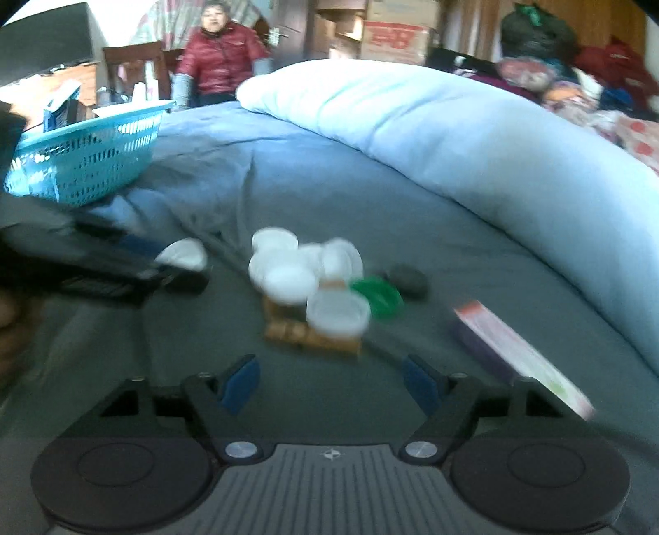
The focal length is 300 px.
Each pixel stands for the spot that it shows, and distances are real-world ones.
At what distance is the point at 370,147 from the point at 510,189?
0.266 m

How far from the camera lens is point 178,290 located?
18.7 cm

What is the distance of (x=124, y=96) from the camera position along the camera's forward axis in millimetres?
1268

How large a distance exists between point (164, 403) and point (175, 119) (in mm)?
932

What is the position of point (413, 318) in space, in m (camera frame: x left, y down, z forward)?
(-0.053, 0.021, 0.197)

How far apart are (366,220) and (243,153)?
0.271m

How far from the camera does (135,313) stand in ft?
0.567

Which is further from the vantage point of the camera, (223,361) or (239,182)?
(239,182)

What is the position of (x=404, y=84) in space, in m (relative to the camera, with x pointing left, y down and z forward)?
(-0.125, -0.354, 0.446)

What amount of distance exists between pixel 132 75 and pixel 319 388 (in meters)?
2.196

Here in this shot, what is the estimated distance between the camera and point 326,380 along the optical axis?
152mm

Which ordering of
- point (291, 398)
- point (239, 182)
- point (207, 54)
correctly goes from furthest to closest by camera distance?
point (207, 54) > point (239, 182) > point (291, 398)

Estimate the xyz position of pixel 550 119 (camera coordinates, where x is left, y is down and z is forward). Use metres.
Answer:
(-0.283, -0.216, 0.280)

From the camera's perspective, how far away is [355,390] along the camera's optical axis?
5.85 inches

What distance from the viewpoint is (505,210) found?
328 millimetres

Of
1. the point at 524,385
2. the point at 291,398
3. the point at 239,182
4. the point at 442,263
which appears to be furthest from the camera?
the point at 239,182

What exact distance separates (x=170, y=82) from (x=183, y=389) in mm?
2277

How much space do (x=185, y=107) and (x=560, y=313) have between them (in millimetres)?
1877

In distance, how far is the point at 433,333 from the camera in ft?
0.608

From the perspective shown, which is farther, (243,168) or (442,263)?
(243,168)

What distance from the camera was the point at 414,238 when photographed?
291 millimetres

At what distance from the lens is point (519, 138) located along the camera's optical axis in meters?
0.301

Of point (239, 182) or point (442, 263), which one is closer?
point (442, 263)
